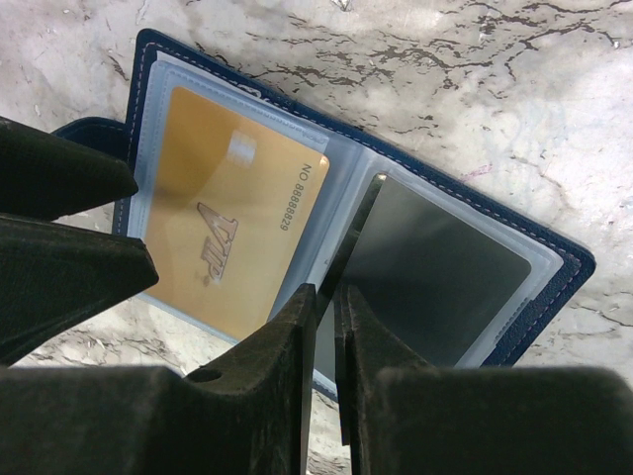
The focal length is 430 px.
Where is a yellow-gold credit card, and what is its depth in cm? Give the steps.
Pixel: (240, 177)
Edges: (154, 190), (295, 248)
Size in the image = sqrt((295 - 154)**2 + (248 - 190)**2) = 152 px
Physical size ~ 5.4 cm
Distance from the camera = focal length * physical size / size in the image = 430 * 5.4 / 152 = 15.3 cm
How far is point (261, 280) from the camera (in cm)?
15.4
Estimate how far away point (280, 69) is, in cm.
13.6
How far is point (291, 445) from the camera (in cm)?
7.8
